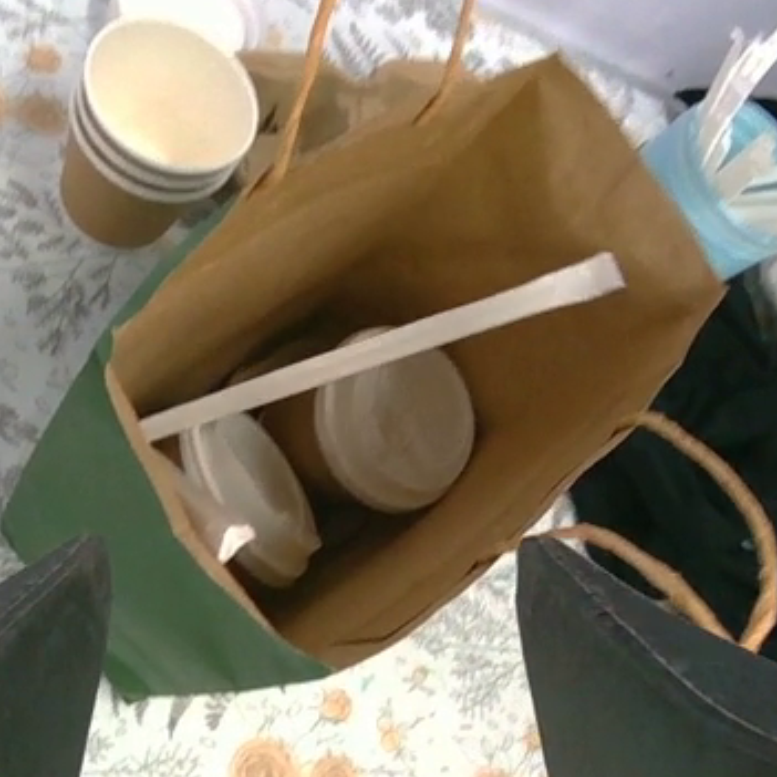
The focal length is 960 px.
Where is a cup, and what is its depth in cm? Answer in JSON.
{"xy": [160, 116], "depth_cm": 45.5}
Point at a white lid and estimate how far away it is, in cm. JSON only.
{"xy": [395, 419], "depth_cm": 44.6}
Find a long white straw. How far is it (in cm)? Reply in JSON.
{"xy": [592, 280], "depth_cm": 33.9}
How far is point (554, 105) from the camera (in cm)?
35.8
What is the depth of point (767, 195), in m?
0.587
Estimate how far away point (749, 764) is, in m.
0.069
